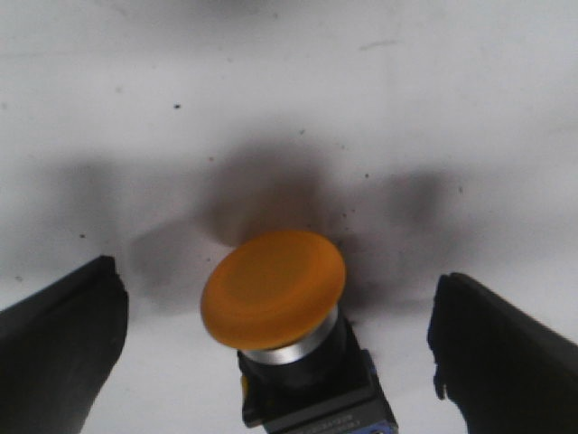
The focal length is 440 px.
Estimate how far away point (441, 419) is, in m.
0.175
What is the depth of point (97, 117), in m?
0.112
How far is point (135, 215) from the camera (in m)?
0.124
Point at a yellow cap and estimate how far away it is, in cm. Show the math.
Position in the image: (275, 288)
Edges: (210, 332), (336, 248)
Apparent size = sqrt((336 - 210)^2 + (332 - 248)^2) = 151 px
True size ≈ 3.8 cm
Distance from the camera = focal length * true size / apparent size = 440 * 3.8 / 151 = 11.1 cm
